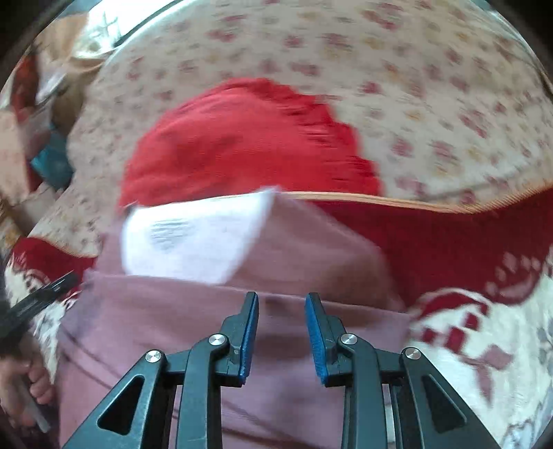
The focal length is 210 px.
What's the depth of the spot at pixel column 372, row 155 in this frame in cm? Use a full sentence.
The camera is 23.0 cm from the spot at pixel column 372, row 155.
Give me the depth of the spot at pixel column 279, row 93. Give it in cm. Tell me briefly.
Looks like 20.6 cm.
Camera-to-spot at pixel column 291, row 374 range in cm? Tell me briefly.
Roughly 13.2 cm from the viewpoint.
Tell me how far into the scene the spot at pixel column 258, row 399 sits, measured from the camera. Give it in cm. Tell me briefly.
Roughly 12.2 cm.
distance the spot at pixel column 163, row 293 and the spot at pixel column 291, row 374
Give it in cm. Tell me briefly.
My estimate is 12.4 cm.
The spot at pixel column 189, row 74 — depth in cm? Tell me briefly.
It's about 26.7 cm away.
